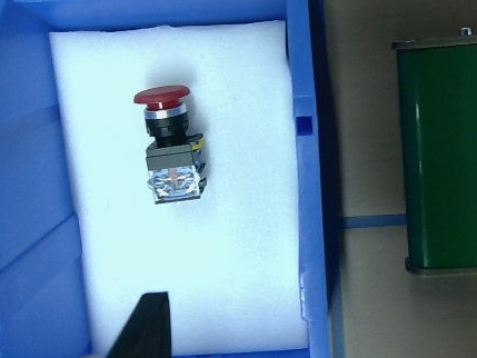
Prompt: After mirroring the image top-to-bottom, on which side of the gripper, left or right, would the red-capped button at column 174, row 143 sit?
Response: Left

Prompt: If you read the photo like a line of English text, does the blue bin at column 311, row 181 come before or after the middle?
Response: After

